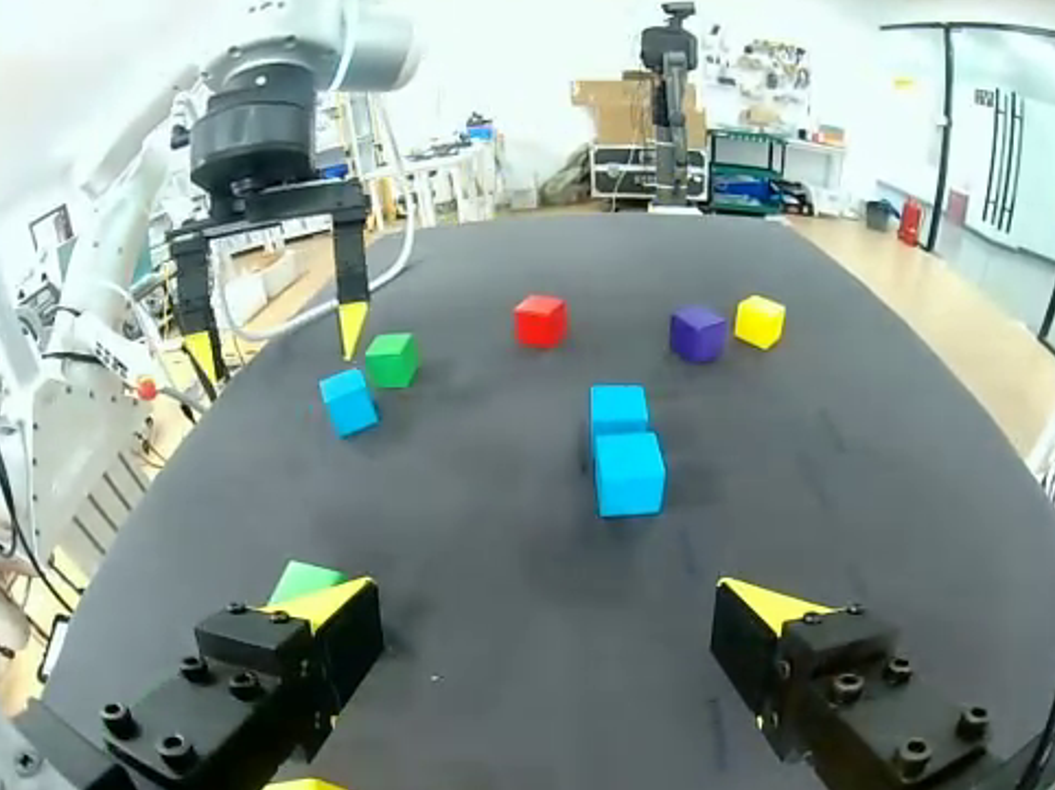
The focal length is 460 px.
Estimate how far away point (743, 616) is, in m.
0.087
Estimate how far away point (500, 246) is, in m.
0.576
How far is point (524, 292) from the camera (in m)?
0.449
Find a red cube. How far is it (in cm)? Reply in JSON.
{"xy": [541, 318], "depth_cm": 34.5}
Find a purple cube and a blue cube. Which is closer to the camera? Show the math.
Purple cube: at (697, 329), depth ≈ 31.8 cm
Blue cube: at (629, 471), depth ≈ 21.1 cm
Comparison: 21.1 < 31.8
Answer: blue cube
